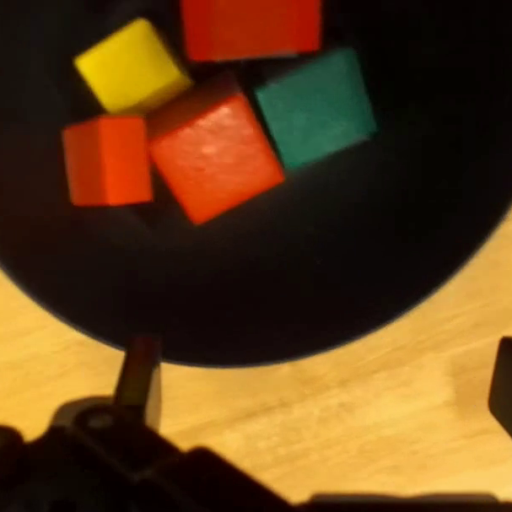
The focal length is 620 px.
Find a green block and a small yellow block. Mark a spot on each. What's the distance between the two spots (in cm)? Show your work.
Green block: at (315, 104), depth ≈ 20.4 cm
Small yellow block: at (131, 70), depth ≈ 20.2 cm
Difference in the image plane ≈ 6.1 cm
Depth difference = 20.4 − 20.2 = 0.2 cm
Total distance = √(difference in the image plane² + depth difference²) = √(6.1² + 0.2²) = 6.1 cm
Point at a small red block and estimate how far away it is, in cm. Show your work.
Pixel: (105, 142)
Edges: (103, 116), (111, 206)
Span in pixels = √((111 − 103)² + (206 − 116)²) = 90 px
Physical span ≈ 2.8 cm
Distance = focal length × physical span / span in pixels = 620 × 2.8 / 90 = 19.3 cm
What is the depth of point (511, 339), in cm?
15.3
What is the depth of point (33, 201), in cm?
20.5
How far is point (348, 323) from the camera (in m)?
0.218
